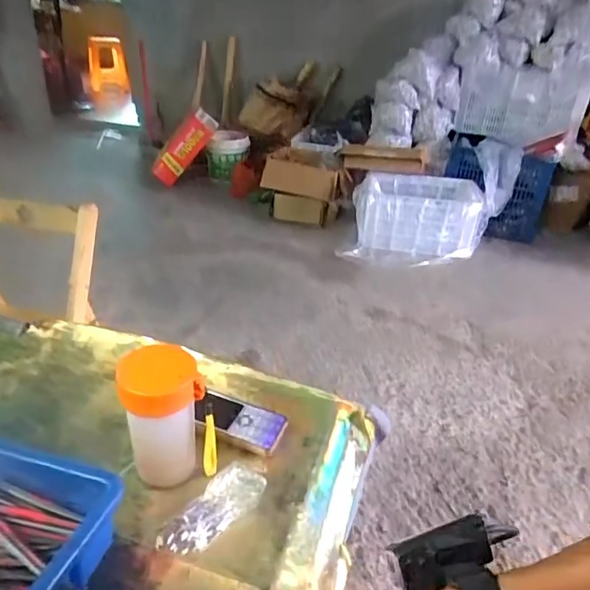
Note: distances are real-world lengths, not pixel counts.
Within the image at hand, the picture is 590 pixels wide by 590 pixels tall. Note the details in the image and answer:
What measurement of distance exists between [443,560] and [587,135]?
2477 millimetres

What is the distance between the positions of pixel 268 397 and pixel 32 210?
0.83 metres

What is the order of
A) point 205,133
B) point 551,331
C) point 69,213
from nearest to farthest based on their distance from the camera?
point 69,213
point 551,331
point 205,133

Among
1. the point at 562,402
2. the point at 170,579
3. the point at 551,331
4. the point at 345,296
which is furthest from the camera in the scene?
the point at 345,296

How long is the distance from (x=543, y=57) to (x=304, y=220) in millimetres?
1241

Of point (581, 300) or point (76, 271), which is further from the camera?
point (581, 300)

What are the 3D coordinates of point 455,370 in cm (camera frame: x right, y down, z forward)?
(48.8, 23.1, 153.5)

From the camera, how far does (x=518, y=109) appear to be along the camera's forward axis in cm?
228.5

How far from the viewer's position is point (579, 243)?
2210 millimetres

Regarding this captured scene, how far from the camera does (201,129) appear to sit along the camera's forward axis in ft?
8.86

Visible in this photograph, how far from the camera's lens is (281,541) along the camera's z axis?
17.93 inches

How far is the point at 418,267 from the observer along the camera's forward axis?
2.08 meters

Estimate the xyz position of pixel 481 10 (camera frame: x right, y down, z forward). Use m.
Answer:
(0.851, -1.297, 2.330)

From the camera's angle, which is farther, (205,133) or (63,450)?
(205,133)

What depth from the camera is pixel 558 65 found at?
2.13 meters

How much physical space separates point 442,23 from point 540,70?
0.54 meters

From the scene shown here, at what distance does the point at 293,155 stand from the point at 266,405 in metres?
2.14

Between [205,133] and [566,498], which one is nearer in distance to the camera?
[566,498]

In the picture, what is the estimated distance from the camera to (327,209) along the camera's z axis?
8.202 feet

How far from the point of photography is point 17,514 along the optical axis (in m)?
0.41

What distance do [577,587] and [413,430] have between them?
1.03 meters

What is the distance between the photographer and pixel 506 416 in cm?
138.3

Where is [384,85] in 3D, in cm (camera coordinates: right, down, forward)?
(43.9, -102.3, 248.0)
